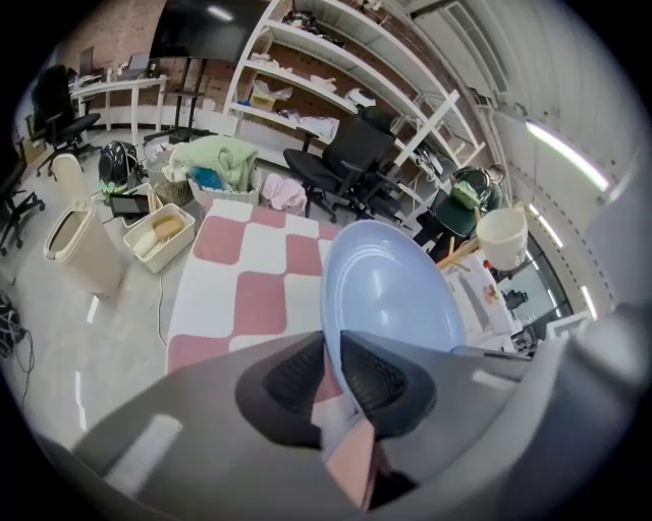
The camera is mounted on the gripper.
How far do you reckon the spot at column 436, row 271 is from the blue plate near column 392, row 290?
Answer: 8.7 centimetres.
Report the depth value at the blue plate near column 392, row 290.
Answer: 17.6 centimetres.
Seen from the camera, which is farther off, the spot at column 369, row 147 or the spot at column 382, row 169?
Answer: The spot at column 382, row 169.
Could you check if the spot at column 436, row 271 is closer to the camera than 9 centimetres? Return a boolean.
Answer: False
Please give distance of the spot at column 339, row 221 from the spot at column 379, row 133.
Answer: 92.1 centimetres.
